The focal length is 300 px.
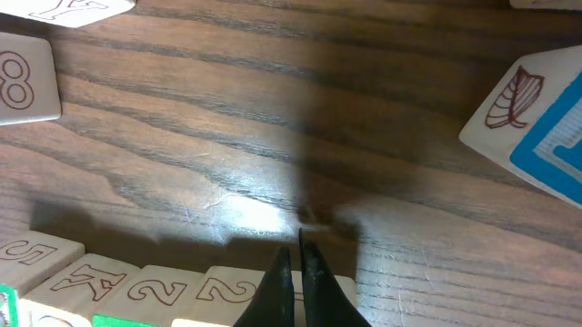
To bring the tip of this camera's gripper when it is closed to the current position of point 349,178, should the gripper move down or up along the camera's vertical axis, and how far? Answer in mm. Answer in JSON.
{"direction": "up", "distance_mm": 29}

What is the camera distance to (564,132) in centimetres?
6.3

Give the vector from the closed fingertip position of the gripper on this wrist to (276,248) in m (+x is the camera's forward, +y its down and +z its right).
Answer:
(0.022, -0.001, -0.004)

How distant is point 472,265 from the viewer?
0.105 meters

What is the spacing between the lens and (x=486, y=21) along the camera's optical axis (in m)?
0.087

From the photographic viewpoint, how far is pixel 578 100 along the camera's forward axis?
0.202 feet

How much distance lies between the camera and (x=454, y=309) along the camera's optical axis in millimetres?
110

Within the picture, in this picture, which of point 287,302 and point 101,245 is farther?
point 101,245

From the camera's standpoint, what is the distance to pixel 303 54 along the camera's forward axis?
98mm

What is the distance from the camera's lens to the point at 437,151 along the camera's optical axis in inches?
3.84

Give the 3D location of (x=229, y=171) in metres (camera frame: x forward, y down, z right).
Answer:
(0.112, 0.003, -0.022)

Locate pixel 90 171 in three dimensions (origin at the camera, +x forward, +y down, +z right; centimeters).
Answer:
(12.3, 0.4, -8.3)

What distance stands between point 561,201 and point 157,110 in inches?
5.62

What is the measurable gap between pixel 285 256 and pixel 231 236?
0.133 ft

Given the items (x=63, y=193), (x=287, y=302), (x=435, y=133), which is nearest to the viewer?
(x=287, y=302)

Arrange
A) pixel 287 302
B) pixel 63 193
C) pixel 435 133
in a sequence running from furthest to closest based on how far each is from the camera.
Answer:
pixel 63 193
pixel 435 133
pixel 287 302

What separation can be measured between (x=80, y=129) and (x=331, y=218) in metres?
0.107

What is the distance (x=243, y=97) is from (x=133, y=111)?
4.5cm

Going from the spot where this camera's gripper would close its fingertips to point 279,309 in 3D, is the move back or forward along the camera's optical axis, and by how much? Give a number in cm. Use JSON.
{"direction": "back", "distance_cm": 3.5}

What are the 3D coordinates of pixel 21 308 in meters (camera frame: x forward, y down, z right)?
(0.106, 0.053, -0.097)

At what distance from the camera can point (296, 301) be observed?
103 millimetres

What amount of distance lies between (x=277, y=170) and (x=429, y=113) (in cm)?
5.5

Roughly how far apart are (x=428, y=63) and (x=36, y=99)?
13.8cm

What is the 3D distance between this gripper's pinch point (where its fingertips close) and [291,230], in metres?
0.021

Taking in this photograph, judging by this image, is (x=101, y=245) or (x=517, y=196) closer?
(x=517, y=196)

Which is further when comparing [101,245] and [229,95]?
[101,245]

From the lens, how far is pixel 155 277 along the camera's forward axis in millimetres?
121
